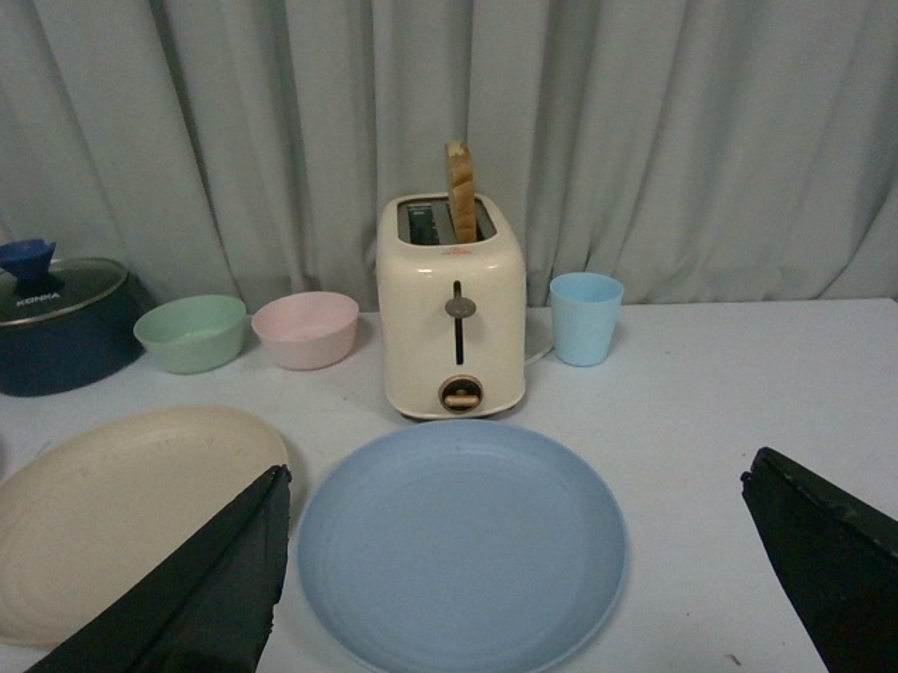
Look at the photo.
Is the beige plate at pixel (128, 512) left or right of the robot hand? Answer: Left
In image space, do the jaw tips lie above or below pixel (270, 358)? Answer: Below
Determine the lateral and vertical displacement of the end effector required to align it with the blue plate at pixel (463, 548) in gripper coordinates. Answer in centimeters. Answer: Right 0.1 centimeters and down 25.1 centimeters
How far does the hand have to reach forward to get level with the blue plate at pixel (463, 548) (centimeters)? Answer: 19.1 centimeters
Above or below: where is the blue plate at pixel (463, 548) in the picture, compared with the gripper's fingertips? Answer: Below
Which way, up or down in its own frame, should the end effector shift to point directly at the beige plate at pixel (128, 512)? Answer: Down
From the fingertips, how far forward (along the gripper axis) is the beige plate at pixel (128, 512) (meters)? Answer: 0.231 meters
